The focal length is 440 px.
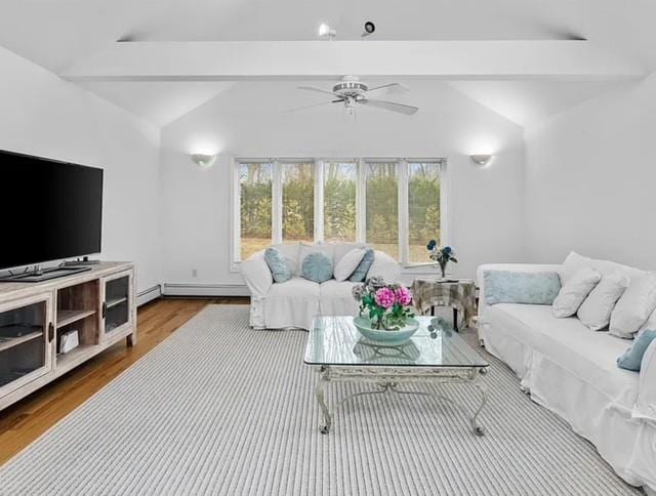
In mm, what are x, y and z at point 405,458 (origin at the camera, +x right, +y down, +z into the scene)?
(383, 1041, 2199)

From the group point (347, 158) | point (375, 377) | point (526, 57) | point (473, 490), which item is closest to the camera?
point (473, 490)

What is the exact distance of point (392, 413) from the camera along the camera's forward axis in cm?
270

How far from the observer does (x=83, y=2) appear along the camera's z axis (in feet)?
10.8

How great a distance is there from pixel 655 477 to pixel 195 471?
1979mm

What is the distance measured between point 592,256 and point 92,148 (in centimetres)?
541

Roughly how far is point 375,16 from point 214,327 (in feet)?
12.0

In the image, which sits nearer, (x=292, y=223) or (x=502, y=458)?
(x=502, y=458)

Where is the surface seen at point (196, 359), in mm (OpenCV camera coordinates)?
(-1109, 937, 3746)

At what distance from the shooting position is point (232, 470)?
2084 millimetres

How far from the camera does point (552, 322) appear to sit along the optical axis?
10.3 ft

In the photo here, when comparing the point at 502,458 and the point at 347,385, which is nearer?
the point at 502,458

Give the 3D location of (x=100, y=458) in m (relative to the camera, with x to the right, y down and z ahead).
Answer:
(-1.11, 1.03, 2.18)

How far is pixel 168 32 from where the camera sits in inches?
162

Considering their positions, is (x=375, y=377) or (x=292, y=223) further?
(x=292, y=223)

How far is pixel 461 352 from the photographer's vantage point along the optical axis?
8.70 ft

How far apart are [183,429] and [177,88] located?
14.2ft

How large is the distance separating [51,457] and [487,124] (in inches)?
247

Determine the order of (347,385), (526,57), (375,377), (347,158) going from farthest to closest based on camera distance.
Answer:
(347,158)
(526,57)
(347,385)
(375,377)

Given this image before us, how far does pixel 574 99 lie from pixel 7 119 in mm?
5482

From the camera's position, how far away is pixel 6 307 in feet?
8.34

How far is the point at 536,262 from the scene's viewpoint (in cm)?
603

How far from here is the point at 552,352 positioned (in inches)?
109
